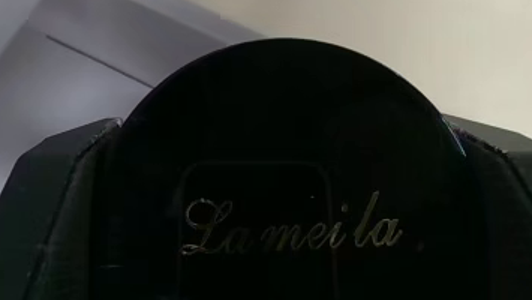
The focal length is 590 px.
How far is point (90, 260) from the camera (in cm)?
7.5
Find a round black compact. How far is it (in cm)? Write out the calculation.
Location: (288, 230)
Opposite edges: (93, 244), (483, 244)
Apparent span = 483 - 93 = 390 px
Actual span ≈ 5.0 cm
Distance = focal length · actual span / apparent span = 590 · 5.0 / 390 = 7.6 cm
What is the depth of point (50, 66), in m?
0.133
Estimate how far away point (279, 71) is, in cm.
8.0
